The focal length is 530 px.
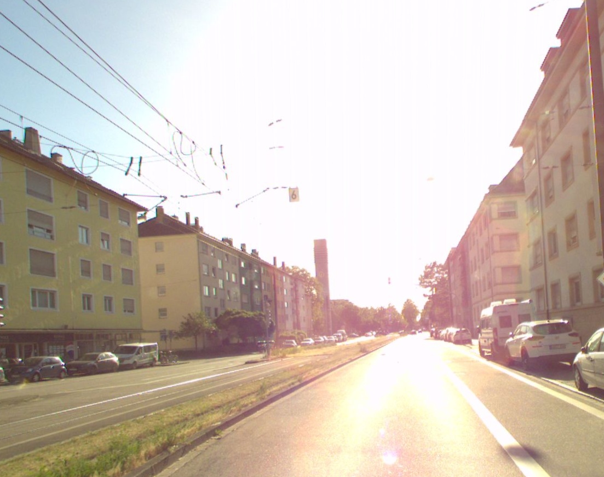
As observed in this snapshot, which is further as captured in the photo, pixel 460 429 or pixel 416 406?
pixel 416 406

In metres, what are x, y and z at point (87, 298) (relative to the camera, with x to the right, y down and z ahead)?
(-17.63, 5.40, 48.24)

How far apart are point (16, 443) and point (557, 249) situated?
2668cm

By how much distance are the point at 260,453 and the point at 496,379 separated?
1058 centimetres

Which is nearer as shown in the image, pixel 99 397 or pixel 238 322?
pixel 99 397

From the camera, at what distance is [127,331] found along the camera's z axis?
172 feet

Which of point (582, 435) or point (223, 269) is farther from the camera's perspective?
point (223, 269)

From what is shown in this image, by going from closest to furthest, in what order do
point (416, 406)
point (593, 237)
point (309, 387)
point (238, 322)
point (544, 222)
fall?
point (416, 406) → point (309, 387) → point (593, 237) → point (544, 222) → point (238, 322)

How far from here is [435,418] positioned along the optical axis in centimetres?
838

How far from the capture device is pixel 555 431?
22.6 feet

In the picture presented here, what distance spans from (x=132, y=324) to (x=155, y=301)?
18.2 m

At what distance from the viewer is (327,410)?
991cm

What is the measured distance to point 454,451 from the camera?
602 cm

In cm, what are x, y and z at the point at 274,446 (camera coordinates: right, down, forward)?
(-35, 270, 679)

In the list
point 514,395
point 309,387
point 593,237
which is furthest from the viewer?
point 593,237

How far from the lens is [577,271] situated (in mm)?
24589

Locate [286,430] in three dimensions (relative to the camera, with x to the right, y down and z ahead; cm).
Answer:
(-23, 299, 817)

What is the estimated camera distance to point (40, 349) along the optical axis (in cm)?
4458

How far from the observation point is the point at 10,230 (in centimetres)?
3989

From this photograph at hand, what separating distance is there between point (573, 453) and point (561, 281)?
24.6 meters

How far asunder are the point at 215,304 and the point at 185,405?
63.3 metres

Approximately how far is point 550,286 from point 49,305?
35.9 meters

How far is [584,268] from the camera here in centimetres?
2349
